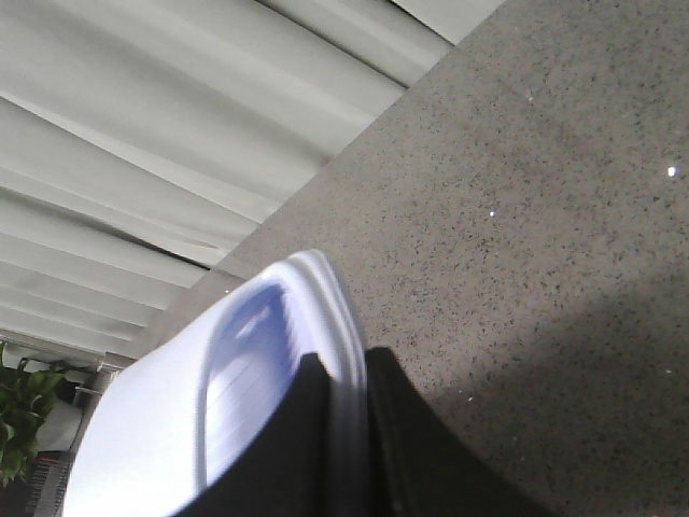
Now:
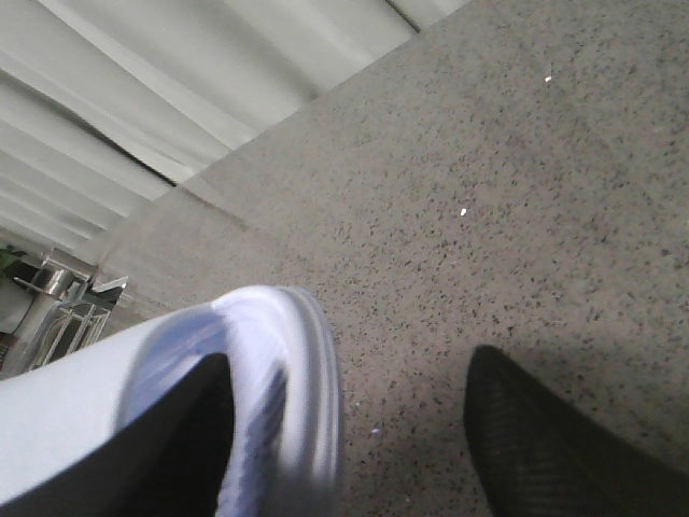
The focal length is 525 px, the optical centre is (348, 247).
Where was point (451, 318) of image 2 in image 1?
[507, 294]
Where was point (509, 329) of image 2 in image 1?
[557, 287]
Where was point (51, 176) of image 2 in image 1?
[90, 288]
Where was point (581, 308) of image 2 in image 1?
[607, 255]
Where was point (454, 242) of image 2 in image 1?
[492, 239]
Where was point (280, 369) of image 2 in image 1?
moved
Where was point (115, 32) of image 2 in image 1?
[150, 146]
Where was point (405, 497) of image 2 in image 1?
[512, 437]
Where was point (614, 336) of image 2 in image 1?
[636, 267]
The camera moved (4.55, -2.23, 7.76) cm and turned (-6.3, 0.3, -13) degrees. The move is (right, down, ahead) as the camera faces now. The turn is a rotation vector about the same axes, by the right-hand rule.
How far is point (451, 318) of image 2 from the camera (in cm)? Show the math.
Same point in image 1: (507, 294)
Lens distortion: small
Without the rotation = (507, 294) rotated by (6.3, -0.3, 13) degrees = (495, 271)
Disparity in y = 271 - 318 = -47 px
Pixels from centre = 271 - 247 = 24 px
Depth = (focal length · move down - pixels from centre · move ahead) / disparity = (525 · (-2.23) - 24 · 7.76) / (-47) = (-1170.75 - 186.24) / (-47) = -1356.99 / (-47) = 28.9 cm
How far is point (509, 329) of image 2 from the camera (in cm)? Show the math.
Same point in image 1: (557, 287)
Lens distortion: small
Without the rotation = (557, 287) rotated by (6.3, -0.3, 13) degrees = (545, 275)
Disparity in y = 275 - 329 = -54 px
Pixels from centre = 275 - 247 = 28 px
Depth = (focal length · move down - pixels from centre · move ahead) / disparity = (525 · (-2.23) - 28 · 7.76) / (-54) = (-1170.75 - 217.28) / (-54) = -1388.03 / (-54) = 25.7 cm
